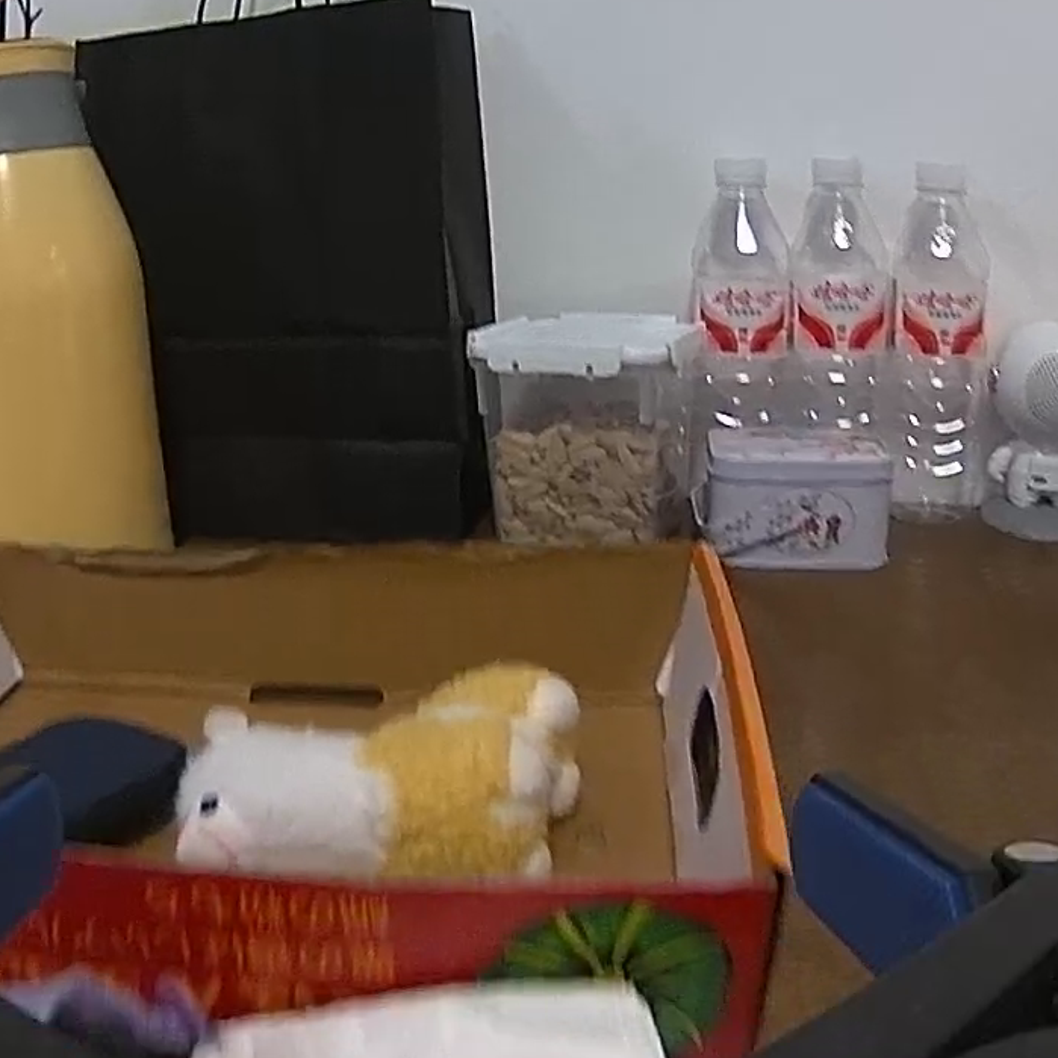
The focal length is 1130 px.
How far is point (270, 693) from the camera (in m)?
0.486
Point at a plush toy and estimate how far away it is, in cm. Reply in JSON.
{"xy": [456, 790], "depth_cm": 31.0}
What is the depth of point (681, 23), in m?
0.657
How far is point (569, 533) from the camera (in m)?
0.636
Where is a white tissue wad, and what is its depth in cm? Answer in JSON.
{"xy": [447, 1036], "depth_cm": 22.8}
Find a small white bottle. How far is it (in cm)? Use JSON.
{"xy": [843, 264], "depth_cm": 65.0}
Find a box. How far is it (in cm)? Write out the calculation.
Pixel: (581, 400)
Edges: (488, 429), (687, 429)
Apparent size = 687 - 488 = 199 px
True size: about 11.3 cm
Distance from the camera = focal length * true size / apparent size = 1130 * 11.3 / 199 = 64.2 cm
